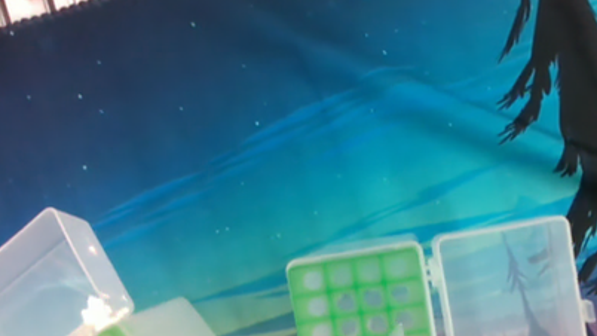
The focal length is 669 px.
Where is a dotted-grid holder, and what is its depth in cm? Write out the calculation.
Pixel: (357, 311)
Edge pixels: (294, 318), (428, 297)
Span in pixels = sqrt((428 - 294)^2 + (318 - 297)^2) = 136 px
Physical span ≈ 8.6 cm
Distance from the camera = focal length * physical span / span in pixels = 669 * 8.6 / 136 = 42.3 cm
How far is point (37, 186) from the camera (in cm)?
56.1
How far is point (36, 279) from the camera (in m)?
0.546
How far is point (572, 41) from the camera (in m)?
0.542
